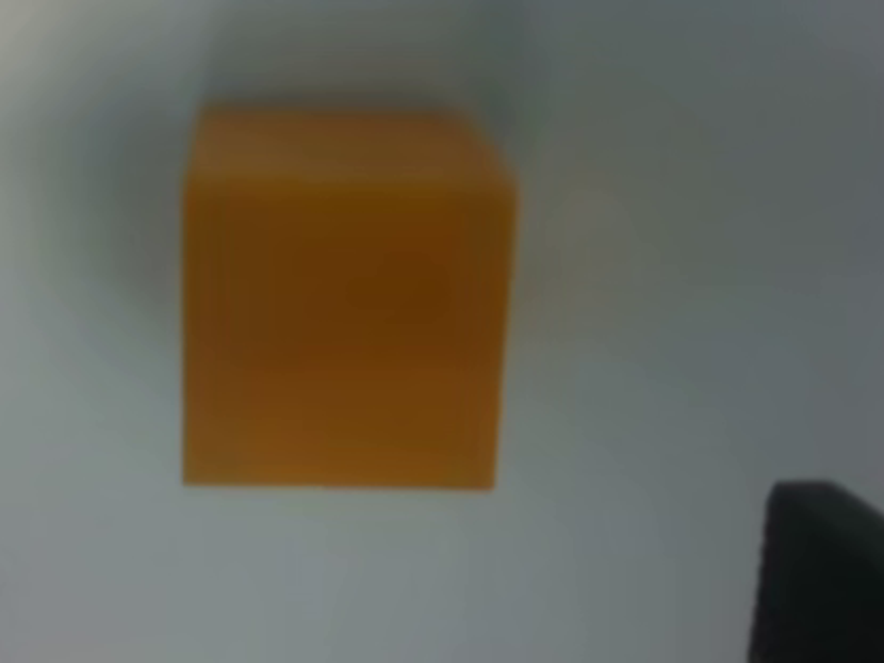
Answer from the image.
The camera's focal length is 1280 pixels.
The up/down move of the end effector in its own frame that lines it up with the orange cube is 0.7 inches up.
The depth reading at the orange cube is 5.8 inches.
